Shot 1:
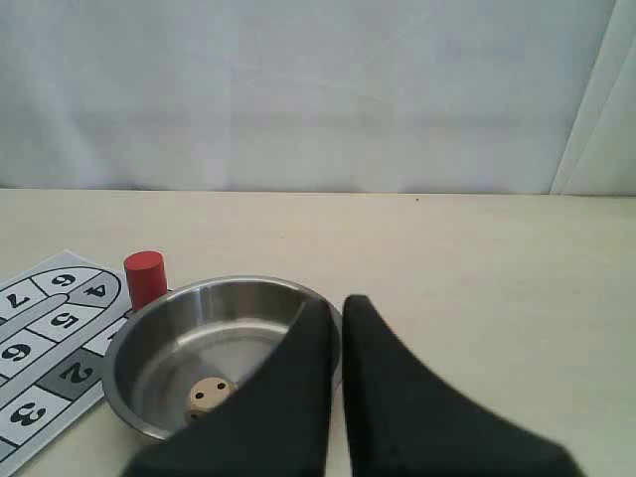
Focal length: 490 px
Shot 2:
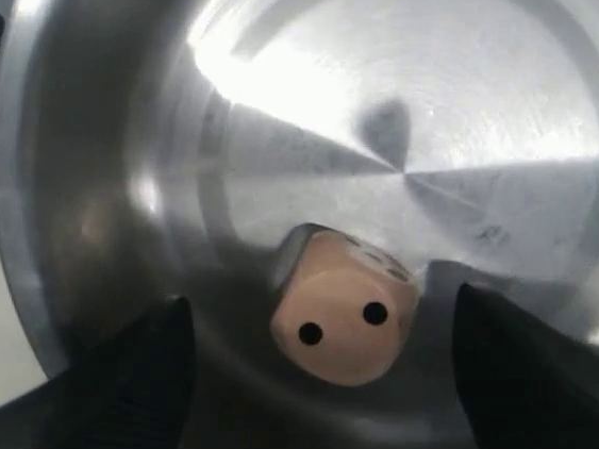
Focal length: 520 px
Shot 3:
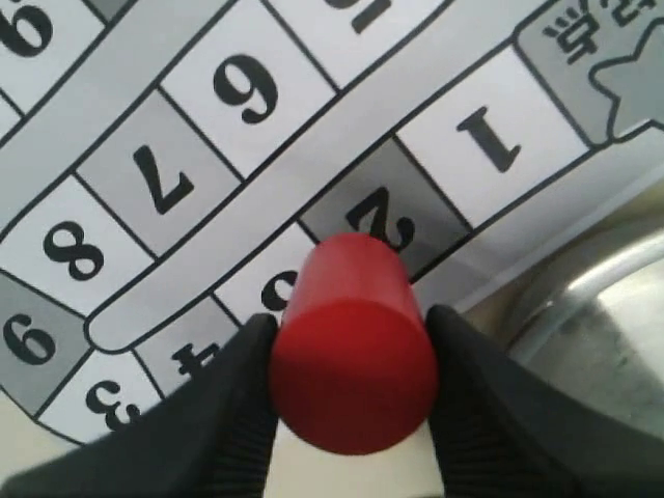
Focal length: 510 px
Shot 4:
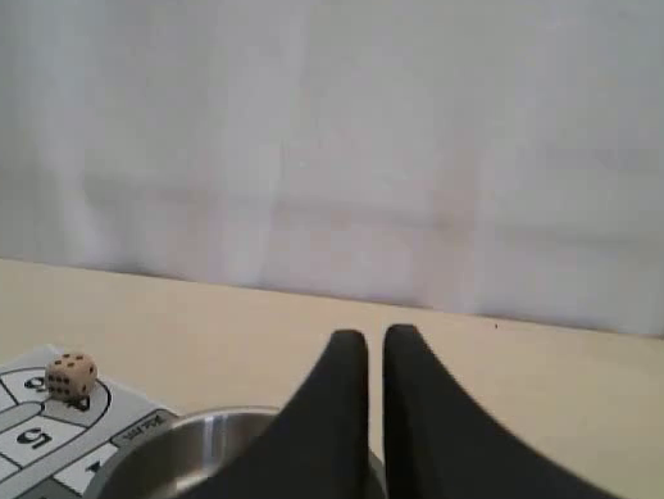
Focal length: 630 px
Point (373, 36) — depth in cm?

63.5 centimeters

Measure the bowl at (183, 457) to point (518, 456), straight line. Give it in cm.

40.1 centimeters

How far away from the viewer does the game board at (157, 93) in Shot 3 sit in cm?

17.8 centimeters

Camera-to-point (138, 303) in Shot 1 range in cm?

45.5 centimeters

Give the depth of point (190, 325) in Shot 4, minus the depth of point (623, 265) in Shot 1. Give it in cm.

10.1 centimeters

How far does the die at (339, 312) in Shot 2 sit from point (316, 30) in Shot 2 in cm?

7.5 centimeters

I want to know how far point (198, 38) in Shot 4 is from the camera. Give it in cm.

65.3 centimeters

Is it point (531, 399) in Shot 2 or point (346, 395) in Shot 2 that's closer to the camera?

point (531, 399) in Shot 2

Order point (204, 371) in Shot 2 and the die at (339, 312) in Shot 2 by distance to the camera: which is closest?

the die at (339, 312) in Shot 2

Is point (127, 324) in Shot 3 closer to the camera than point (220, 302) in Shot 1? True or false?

true

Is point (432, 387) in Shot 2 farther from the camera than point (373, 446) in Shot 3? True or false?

true

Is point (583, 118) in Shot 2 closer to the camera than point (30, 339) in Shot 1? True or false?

true

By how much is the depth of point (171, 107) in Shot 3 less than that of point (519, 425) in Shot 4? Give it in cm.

36.2 centimeters

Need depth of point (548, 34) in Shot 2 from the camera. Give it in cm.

13.5 centimeters

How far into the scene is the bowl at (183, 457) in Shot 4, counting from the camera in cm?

43.6 centimeters

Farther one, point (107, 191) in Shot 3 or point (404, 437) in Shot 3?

point (107, 191) in Shot 3

